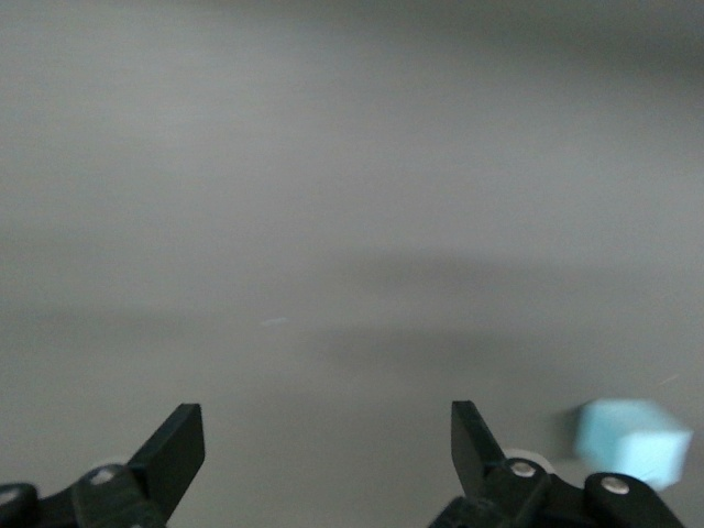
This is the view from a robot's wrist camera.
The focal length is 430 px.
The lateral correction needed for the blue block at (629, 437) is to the right.
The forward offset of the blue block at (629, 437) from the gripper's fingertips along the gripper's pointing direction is 23 centimeters.
